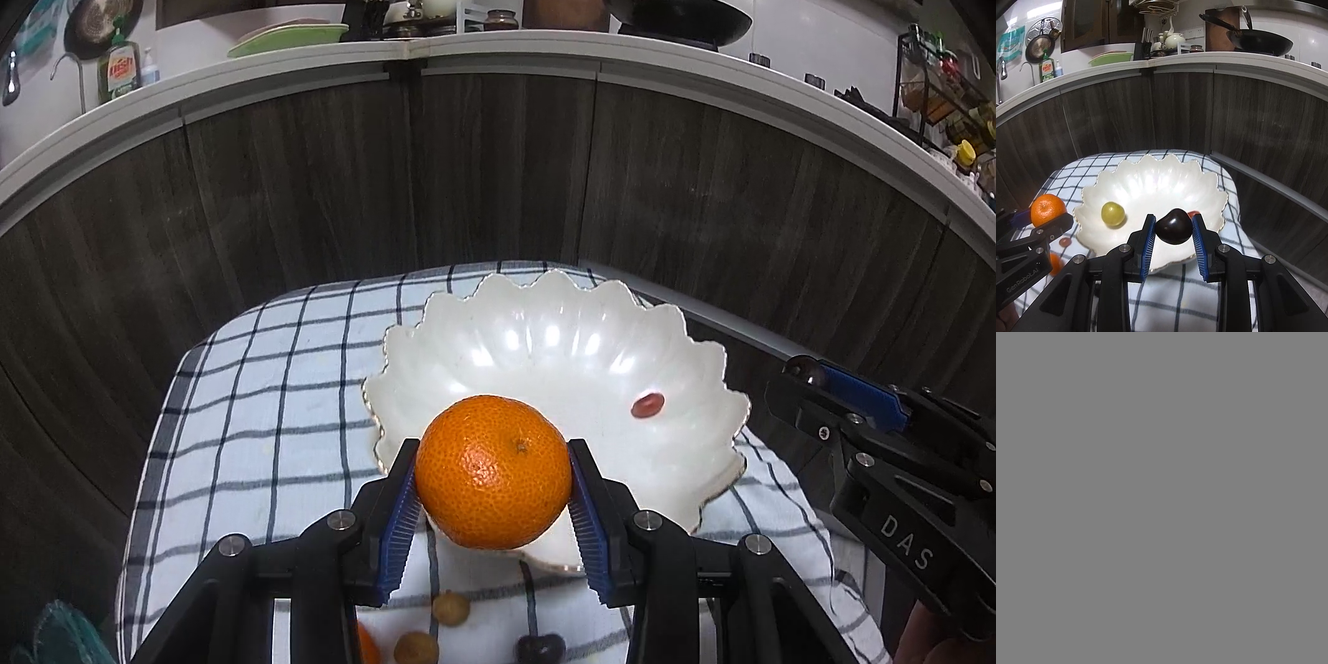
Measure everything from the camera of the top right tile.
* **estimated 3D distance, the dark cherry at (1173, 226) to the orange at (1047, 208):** 12.7 centimeters
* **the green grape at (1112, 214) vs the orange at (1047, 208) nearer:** the orange
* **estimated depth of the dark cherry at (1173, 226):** 10.5 centimeters
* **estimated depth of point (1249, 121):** 43.0 centimeters
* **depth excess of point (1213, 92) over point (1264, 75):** 17.0 centimeters
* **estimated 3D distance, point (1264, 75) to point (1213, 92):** 20.0 centimeters
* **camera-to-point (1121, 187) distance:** 37.0 centimeters
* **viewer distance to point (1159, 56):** 106.4 centimeters
